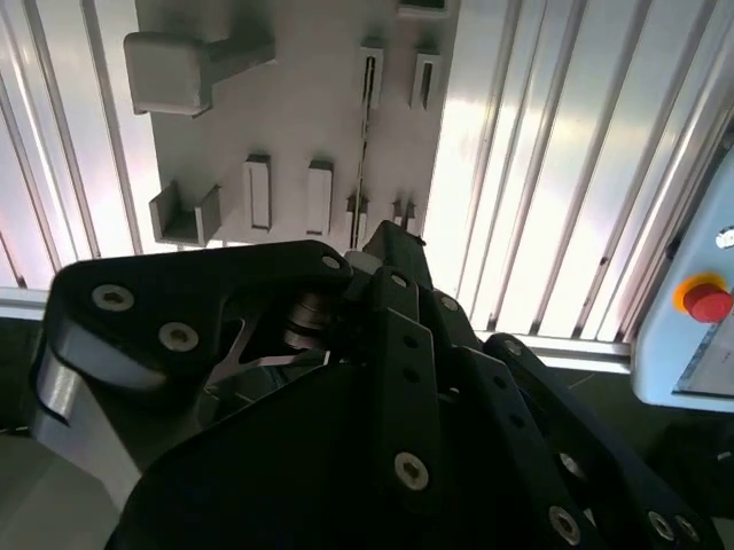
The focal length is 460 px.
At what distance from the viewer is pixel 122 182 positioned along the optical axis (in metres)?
0.36

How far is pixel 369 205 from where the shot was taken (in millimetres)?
352

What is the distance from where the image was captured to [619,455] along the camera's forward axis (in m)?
0.10

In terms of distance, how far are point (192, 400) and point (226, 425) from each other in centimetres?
1.0

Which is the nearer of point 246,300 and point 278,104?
point 246,300

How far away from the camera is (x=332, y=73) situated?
304 millimetres

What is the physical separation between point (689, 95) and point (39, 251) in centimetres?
52.8

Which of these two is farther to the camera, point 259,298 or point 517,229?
point 517,229

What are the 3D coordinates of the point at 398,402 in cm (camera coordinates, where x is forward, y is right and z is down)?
(7.7, 0.6, 2.2)

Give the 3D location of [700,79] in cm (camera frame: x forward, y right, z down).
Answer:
(30.1, 22.4, -12.9)

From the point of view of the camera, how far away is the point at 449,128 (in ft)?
1.07

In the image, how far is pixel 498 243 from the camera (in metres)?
0.37

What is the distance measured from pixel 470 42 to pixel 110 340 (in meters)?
0.30

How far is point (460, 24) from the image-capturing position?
29.1 cm

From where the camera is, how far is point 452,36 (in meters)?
0.29

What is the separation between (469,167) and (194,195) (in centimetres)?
21.4

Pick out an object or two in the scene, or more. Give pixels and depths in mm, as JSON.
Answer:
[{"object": "red button", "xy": [705, 300], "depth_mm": 330}]

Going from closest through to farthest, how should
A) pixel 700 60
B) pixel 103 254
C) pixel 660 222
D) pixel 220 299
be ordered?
pixel 220 299 < pixel 700 60 < pixel 660 222 < pixel 103 254
